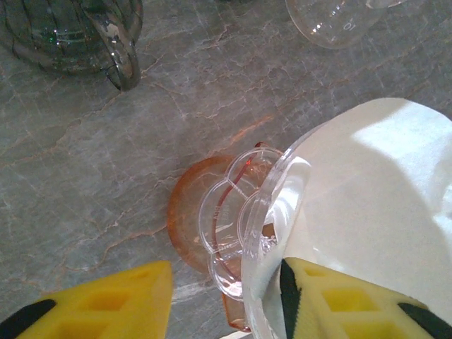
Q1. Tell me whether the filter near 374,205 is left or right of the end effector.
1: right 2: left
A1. 1

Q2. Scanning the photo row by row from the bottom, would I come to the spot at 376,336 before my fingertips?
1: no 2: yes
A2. 2

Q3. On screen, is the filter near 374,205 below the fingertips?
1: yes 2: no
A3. 2

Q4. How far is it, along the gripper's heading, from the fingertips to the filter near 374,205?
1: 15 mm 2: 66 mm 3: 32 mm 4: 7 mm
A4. 3

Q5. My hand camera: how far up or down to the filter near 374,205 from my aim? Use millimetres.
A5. 7 mm up

